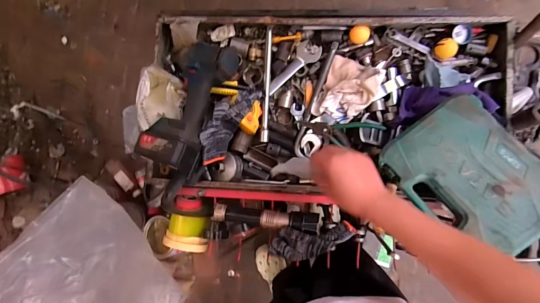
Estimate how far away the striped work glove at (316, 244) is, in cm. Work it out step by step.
Edge pixels: (269, 243), (354, 235)
Actual size across the line of sight ≈ 16.7 cm
Apparent size = sqrt((354 - 269)^2 + (243 - 235)^2) = 85 px
Focal length ≈ 330 px
Distance = focal length * actual size / apparent size = 330 * 16.7 / 85 = 64.8 cm
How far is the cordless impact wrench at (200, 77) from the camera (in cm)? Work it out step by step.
Edge pixels: (226, 47), (164, 165)
Actual size across the line of sight ≈ 25.1 cm
Apparent size = sqrt((226 - 164)^2 + (165 - 47)^2) = 133 px
Distance = focal length * actual size / apparent size = 330 * 25.1 / 133 = 62.3 cm
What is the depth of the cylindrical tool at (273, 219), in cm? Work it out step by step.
Edge pixels: (213, 212), (320, 223)
Actual size across the line of sight ≈ 21.4 cm
Apparent size = sqrt((320 - 213)^2 + (223 - 212)^2) = 108 px
Distance = focal length * actual size / apparent size = 330 * 21.4 / 108 = 65.4 cm
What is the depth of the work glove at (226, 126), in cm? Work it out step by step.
Edge pixels: (250, 87), (204, 165)
Actual size across the line of sight ≈ 17.5 cm
Apparent size = sqrt((250 - 204)^2 + (165 - 87)^2) = 91 px
Distance = focal length * actual size / apparent size = 330 * 17.5 / 91 = 63.5 cm
